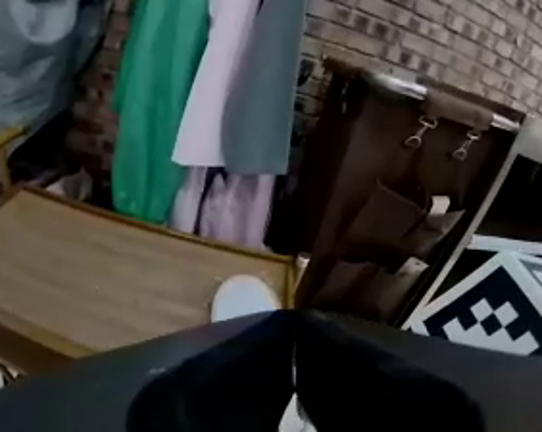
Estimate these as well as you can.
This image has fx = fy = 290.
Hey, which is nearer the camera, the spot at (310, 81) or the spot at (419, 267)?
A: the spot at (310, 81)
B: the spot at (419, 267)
B
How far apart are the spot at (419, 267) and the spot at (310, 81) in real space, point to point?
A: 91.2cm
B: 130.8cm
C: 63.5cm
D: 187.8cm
C
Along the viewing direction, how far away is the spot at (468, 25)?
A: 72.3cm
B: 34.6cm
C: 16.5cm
A
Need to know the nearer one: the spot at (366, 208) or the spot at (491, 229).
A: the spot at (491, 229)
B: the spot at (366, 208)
B
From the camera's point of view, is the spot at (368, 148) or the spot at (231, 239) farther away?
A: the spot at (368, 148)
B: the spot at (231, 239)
B
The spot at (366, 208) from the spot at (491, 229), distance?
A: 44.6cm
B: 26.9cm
A
